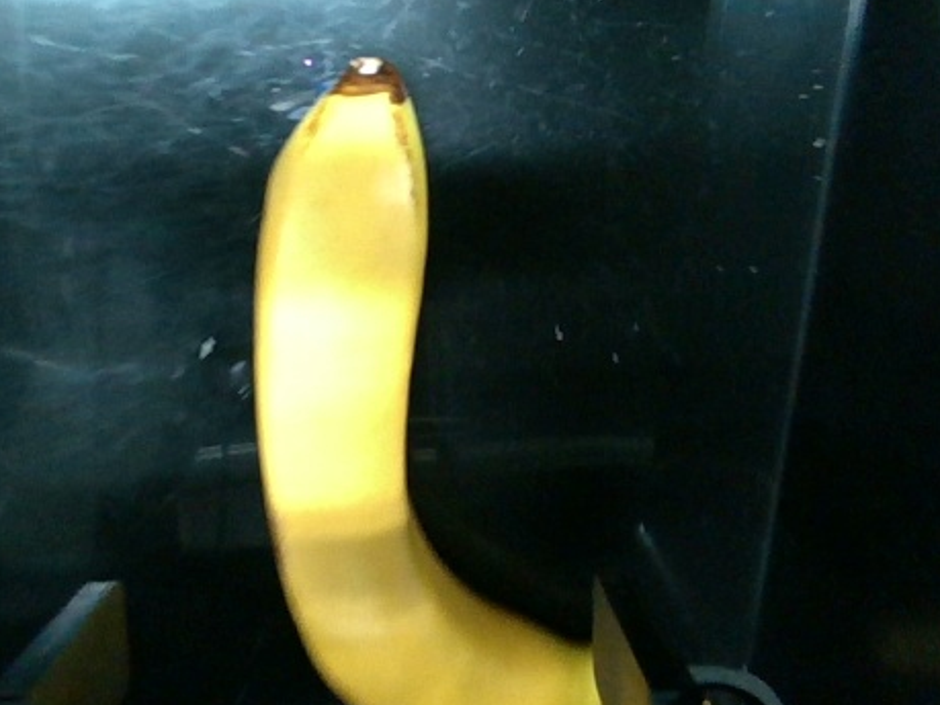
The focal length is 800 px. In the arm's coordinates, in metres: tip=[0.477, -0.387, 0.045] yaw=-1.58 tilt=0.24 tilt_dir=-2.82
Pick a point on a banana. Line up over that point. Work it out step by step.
Banana: pixel (459, 681)
Where the gripper would land: (362, 545)
Error right in the picture ≈ 0.022 m
Error up in the picture ≈ -0.044 m
Picture right, in the arm's axes = (cos(yaw), sin(yaw)) = (cos(-1.58), sin(-1.58)) = (-0.009, -1.000)
Picture up, in the arm's axes = (-sin(yaw), cos(yaw)) = (1.000, -0.009)
Move = error right * picture right + error up * picture up = 0.022 * (-0.009, -1.000) + (-0.044) * (1.000, -0.009) = (-0.044, -0.022) m
Goal = tip + move = (0.477, -0.387) + (-0.044, -0.022) = (0.433, -0.409) m
Distance to move = sqrt((-0.044)^2 + (-0.022)^2) = 0.049 m
Already lined up (within 0.02 m)? 0.049 >= 0.02, so no
